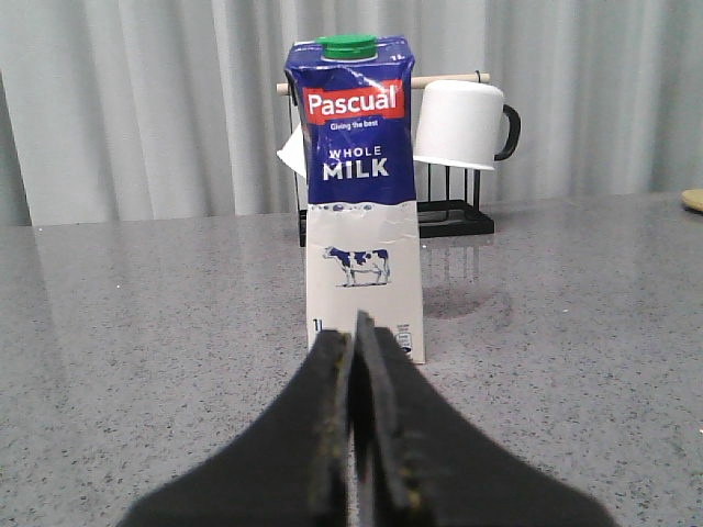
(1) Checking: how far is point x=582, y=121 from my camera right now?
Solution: 78.2 cm
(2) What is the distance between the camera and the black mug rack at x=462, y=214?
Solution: 70.4 cm
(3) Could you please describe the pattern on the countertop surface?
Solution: The countertop has a fine speckled pattern in grey tones.
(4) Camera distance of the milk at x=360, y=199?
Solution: 30.7 cm
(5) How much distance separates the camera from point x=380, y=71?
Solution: 29.4 cm
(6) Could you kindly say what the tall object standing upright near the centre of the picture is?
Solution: A carton of whole milk
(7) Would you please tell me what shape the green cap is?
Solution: Round and short, like a disc
